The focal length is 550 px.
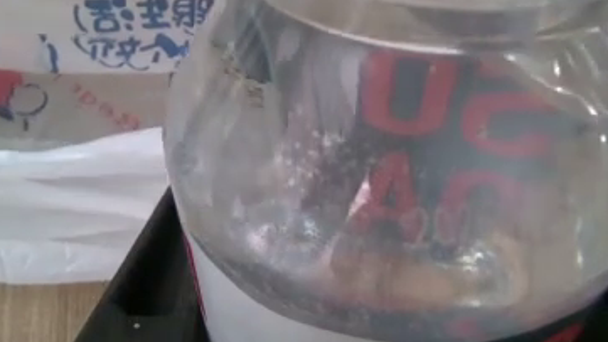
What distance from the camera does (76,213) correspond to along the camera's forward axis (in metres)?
0.240

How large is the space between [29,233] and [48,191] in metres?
0.031

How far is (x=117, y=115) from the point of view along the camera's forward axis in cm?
37.3

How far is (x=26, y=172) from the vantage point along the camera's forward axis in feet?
0.698

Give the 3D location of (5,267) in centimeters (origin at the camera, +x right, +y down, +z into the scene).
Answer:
(-13.9, 4.5, 25.6)

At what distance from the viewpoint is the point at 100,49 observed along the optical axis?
1.149ft

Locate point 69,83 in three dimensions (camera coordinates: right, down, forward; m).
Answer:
(-0.153, -0.057, 0.359)

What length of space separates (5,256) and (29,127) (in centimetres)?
11.5

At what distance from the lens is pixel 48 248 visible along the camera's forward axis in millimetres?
254

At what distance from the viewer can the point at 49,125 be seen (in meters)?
0.346

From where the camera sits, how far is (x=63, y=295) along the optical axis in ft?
0.960

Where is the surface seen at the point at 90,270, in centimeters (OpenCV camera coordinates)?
(-10.6, 5.0, 27.3)

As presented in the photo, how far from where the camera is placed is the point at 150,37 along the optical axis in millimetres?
360

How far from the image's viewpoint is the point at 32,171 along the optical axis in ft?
0.696

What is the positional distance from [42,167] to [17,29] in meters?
0.153
